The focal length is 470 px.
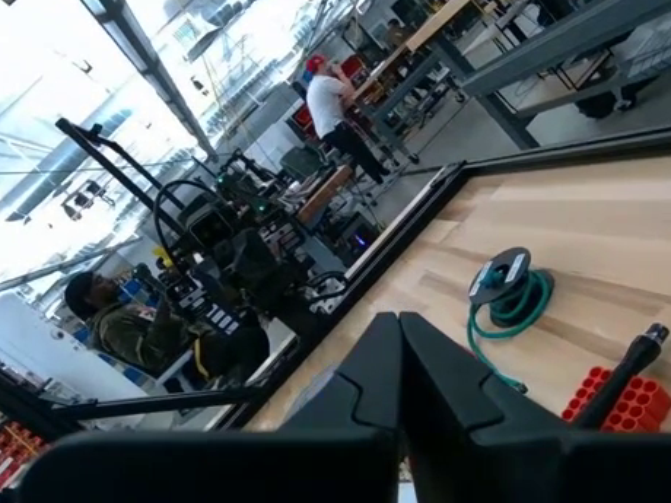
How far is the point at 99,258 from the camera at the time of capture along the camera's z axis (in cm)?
479.7

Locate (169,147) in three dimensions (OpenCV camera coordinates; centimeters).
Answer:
(-167.4, -105.2, 485.6)

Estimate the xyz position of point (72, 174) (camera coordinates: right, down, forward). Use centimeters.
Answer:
(-252.0, -74.2, 461.6)

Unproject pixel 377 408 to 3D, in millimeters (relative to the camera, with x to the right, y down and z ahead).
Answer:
(5, 21, 61)

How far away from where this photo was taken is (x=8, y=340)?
16.261ft

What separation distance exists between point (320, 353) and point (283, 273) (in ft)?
0.451

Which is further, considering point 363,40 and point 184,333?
point 363,40

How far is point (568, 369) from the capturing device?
0.319 m

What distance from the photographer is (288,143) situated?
5.132 m

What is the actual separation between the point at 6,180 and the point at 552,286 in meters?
5.093

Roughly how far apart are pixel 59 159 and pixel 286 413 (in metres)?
4.761

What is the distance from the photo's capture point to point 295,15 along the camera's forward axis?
496.5 centimetres

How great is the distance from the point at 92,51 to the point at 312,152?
2.190 meters

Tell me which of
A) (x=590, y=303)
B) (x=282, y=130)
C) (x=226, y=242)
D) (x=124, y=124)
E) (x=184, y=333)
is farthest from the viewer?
(x=282, y=130)

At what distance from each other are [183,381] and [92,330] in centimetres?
56.6

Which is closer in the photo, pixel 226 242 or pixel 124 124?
pixel 226 242

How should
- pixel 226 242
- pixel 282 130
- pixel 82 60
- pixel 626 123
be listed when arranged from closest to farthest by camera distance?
pixel 226 242 < pixel 626 123 < pixel 82 60 < pixel 282 130

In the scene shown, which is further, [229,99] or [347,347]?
[229,99]

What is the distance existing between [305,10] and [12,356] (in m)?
4.709

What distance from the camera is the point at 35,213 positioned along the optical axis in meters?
4.593

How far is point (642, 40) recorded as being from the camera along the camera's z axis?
145.8 centimetres

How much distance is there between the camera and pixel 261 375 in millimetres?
805

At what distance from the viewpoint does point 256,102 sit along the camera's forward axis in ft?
16.279
